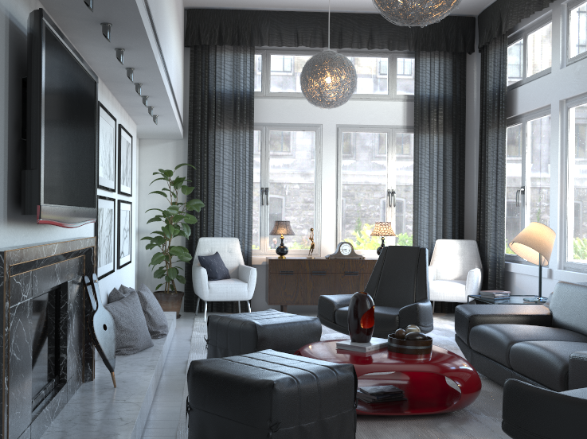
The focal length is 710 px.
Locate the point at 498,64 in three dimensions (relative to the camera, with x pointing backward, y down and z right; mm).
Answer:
(-7356, -1585, 2089)

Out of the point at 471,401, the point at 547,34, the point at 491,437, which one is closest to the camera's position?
the point at 491,437

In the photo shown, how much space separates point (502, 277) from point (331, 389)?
15.0 ft

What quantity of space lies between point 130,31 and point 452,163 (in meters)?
5.32

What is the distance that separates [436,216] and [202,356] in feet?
12.2

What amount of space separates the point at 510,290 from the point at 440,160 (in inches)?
63.8

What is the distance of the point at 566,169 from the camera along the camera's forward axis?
20.4 ft

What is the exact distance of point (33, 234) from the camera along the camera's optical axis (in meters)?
2.72

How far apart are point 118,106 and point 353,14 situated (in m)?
3.50

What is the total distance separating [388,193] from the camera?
313 inches

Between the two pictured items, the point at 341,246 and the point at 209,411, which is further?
the point at 341,246

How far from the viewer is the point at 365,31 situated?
7.76 metres

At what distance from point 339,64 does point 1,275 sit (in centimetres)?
454

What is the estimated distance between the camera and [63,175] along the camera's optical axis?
2711 mm

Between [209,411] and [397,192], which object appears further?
[397,192]

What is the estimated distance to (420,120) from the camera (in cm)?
788

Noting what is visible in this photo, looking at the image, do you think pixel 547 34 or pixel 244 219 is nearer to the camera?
pixel 547 34

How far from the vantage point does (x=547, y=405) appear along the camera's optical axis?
247 cm

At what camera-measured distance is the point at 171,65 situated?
532cm

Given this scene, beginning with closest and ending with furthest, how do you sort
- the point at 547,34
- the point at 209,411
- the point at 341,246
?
1. the point at 209,411
2. the point at 547,34
3. the point at 341,246

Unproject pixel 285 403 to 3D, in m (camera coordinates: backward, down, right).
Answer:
(-2.85, 0.74, -0.03)

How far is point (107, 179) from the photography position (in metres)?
4.58

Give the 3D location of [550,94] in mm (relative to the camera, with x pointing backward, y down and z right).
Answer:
(-6461, -1123, 2298)
